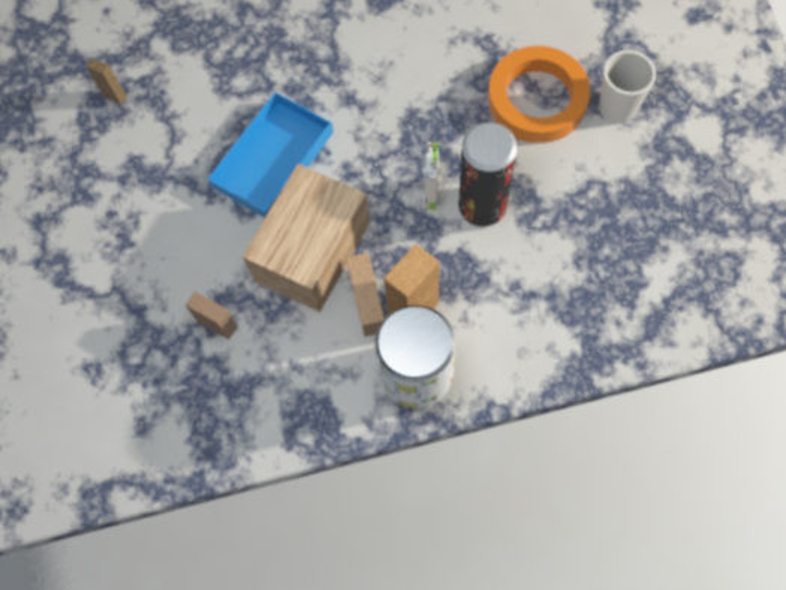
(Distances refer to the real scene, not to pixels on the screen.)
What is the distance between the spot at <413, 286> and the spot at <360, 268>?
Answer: 11 centimetres
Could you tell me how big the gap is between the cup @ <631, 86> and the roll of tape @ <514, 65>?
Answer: 1 centimetre
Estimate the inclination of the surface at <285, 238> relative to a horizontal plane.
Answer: 0 degrees
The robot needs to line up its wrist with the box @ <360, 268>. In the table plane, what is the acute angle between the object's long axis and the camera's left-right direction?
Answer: 77 degrees
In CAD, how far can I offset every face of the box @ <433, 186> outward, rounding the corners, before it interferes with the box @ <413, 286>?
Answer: 9 centimetres
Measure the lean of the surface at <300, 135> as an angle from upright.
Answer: 90 degrees
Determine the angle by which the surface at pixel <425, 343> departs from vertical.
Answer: 90 degrees
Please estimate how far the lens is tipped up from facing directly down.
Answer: 21 degrees
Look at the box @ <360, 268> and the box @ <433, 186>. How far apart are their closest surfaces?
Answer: 9 centimetres
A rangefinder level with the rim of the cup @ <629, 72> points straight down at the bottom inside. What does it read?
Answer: 7 centimetres
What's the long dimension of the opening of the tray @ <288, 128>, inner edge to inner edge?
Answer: 13 centimetres
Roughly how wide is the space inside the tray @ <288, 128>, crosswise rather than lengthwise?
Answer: 7 centimetres
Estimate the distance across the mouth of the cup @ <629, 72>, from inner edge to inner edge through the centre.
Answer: 5 centimetres
